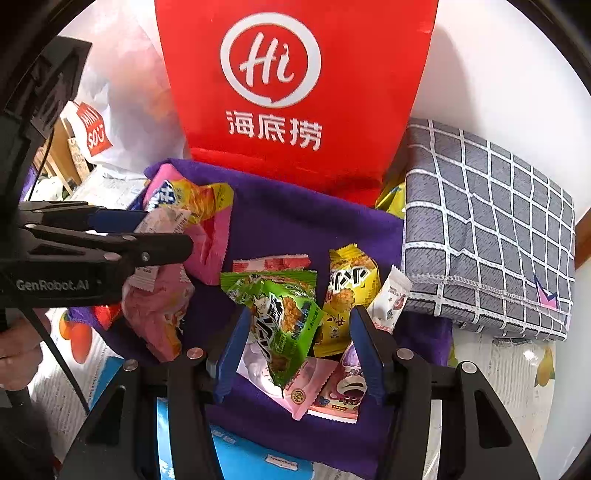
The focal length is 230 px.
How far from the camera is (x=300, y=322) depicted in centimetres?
11.2

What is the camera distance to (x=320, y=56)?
0.112 meters

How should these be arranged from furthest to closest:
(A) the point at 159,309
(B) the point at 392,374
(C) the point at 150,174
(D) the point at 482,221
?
(C) the point at 150,174, (D) the point at 482,221, (A) the point at 159,309, (B) the point at 392,374

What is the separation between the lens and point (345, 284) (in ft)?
0.492

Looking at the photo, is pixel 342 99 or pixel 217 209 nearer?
pixel 342 99

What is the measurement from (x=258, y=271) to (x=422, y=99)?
0.275 m

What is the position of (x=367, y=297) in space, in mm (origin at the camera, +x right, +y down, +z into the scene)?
(46, 32, 149)

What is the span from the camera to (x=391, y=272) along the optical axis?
0.451 ft

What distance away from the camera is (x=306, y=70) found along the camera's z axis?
124 millimetres

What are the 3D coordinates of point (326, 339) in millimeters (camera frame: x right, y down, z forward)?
(19, 64, 157)

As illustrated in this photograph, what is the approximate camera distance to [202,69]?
13.6 centimetres

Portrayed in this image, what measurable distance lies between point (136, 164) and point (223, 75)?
0.610ft

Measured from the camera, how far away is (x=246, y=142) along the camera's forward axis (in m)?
0.201

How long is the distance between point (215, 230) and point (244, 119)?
4.18 inches

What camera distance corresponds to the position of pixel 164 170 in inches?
7.45

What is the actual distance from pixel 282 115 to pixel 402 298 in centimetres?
17.2

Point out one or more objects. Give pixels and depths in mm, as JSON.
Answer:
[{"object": "yellow packet", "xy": [351, 280], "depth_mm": 149}, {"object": "green snack packet", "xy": [284, 317], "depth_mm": 114}]

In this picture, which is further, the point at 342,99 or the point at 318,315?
the point at 342,99
